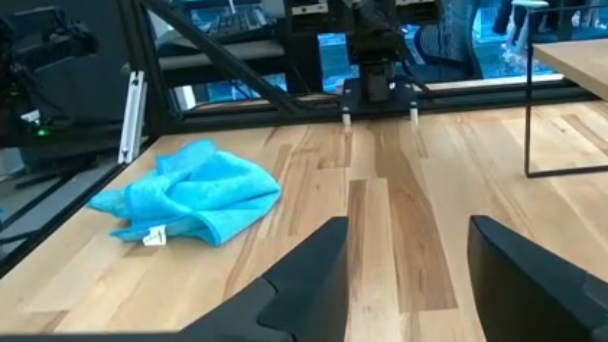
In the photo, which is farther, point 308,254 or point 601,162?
point 601,162

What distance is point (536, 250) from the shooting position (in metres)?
0.081

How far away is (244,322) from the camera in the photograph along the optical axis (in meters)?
0.063

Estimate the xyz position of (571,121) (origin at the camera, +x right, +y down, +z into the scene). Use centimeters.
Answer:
(38.4, -7.0, 62.8)

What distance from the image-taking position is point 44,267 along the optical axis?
1.584ft

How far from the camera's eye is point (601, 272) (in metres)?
0.344

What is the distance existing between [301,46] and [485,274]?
1.070 m

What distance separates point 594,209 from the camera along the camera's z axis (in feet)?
1.393

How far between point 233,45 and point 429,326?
0.988 m

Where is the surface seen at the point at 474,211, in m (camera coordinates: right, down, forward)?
(0.172, 0.041, 0.457)

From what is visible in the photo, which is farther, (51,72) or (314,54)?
(314,54)

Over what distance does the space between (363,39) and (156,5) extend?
1.024 feet

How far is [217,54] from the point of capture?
75.9cm

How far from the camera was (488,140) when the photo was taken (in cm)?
61.2

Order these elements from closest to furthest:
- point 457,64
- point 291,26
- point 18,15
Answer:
1. point 291,26
2. point 18,15
3. point 457,64

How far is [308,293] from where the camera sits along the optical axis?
7.0 centimetres

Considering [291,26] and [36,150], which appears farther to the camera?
[36,150]

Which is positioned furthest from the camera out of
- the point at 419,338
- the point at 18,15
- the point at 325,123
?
the point at 18,15

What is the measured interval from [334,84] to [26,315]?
0.626 m

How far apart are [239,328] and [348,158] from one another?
0.570 m

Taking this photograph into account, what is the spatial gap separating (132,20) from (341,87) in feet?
1.142

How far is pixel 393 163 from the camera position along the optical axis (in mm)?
586

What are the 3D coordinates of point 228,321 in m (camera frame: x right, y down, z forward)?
(-0.009, 0.019, 0.064)
